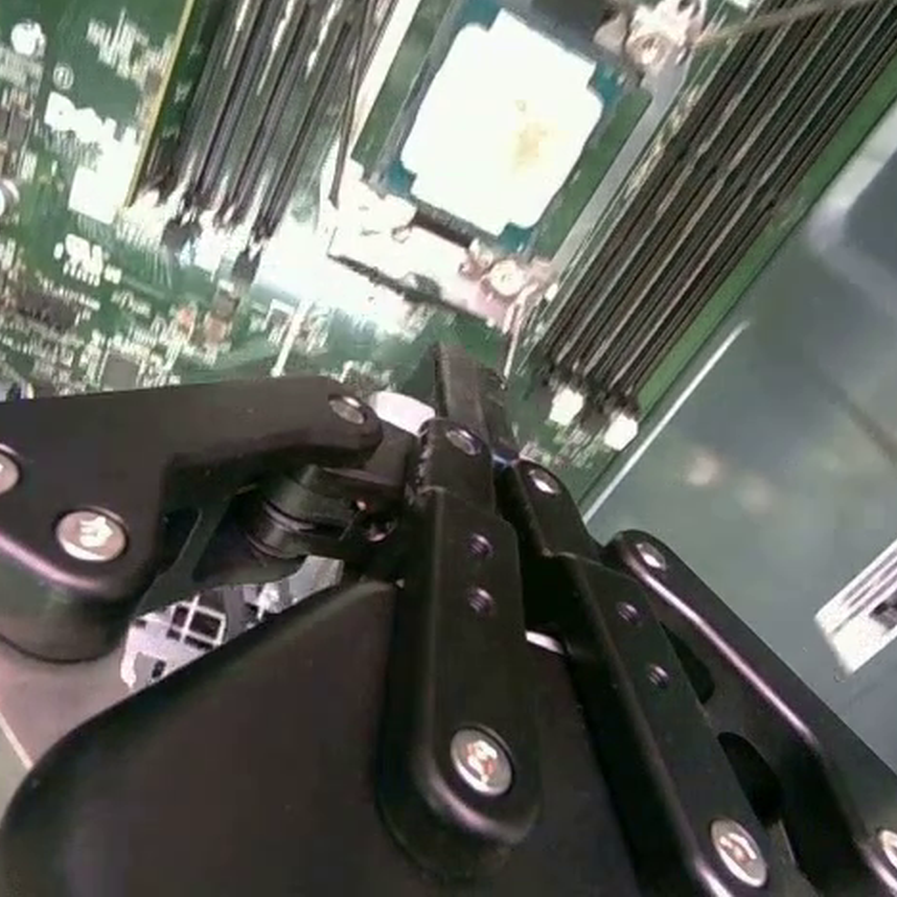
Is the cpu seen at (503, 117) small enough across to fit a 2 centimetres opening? No.
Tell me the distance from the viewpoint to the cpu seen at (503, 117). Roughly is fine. 0.20 metres.
